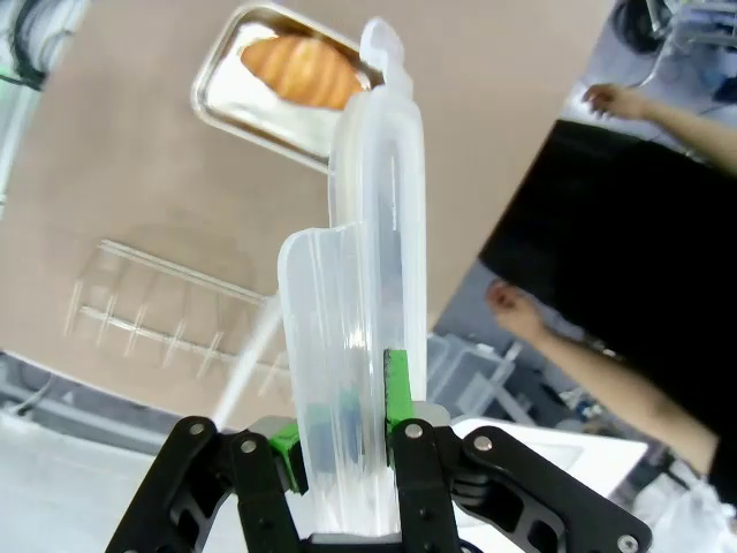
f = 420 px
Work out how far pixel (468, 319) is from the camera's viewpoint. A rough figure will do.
187 cm

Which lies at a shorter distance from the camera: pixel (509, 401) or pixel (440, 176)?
pixel (440, 176)

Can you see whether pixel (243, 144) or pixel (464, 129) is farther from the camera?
pixel (464, 129)

